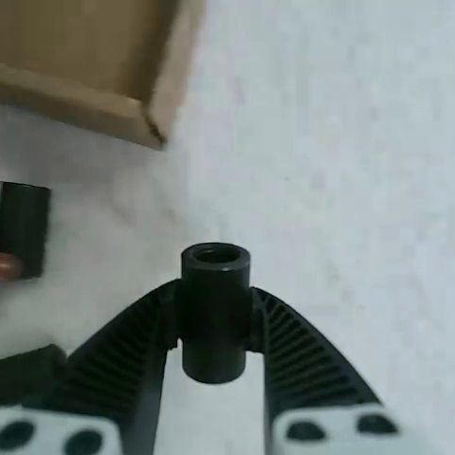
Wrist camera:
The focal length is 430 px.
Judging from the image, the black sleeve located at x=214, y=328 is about 4.0 cm long.
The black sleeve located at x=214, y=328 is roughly 2.0 cm across.
